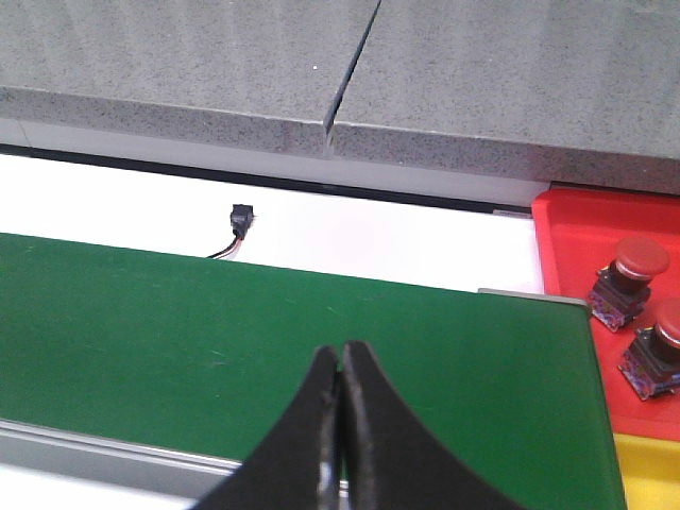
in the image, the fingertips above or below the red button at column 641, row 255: Below.
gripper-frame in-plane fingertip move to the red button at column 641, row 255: Right by 22.3 centimetres and down by 7.7 centimetres.
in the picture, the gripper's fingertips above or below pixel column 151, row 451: Above.
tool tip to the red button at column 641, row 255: 35.9 centimetres.
